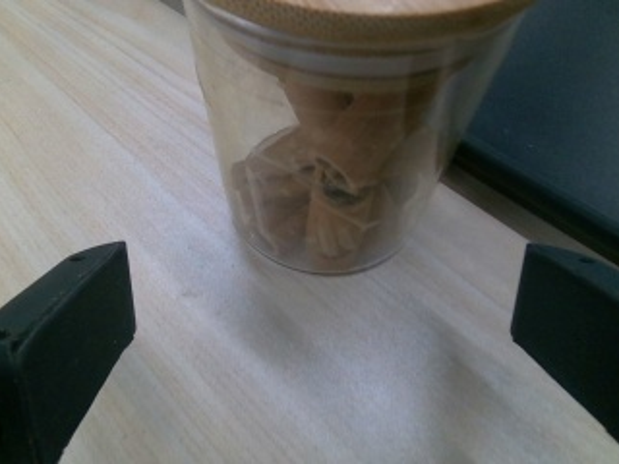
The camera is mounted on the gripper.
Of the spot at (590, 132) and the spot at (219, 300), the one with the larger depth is the spot at (590, 132).
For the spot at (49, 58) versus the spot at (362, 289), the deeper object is the spot at (49, 58).
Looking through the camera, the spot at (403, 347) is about 4.7 inches away.
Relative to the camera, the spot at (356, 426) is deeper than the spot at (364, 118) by 1.1 inches.
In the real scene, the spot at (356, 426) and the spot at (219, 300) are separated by 2.0 inches, point to point.
